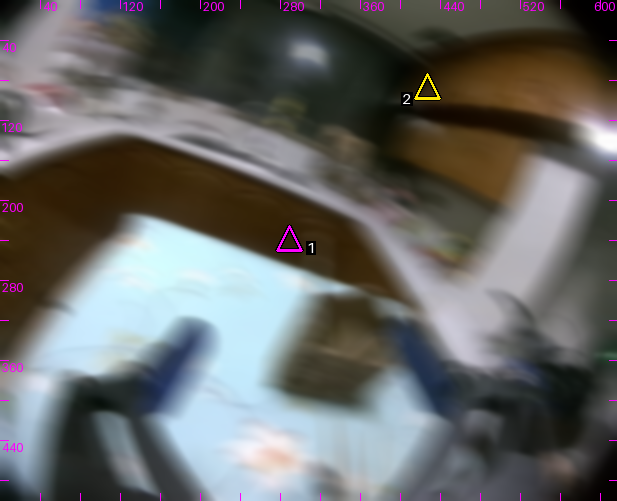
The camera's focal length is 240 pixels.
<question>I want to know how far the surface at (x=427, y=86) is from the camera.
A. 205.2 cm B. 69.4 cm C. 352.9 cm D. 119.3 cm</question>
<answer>D.</answer>
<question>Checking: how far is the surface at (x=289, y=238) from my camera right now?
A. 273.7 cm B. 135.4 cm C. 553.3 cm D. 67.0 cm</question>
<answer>B.</answer>
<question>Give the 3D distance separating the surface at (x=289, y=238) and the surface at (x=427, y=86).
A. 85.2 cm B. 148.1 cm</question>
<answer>B.</answer>
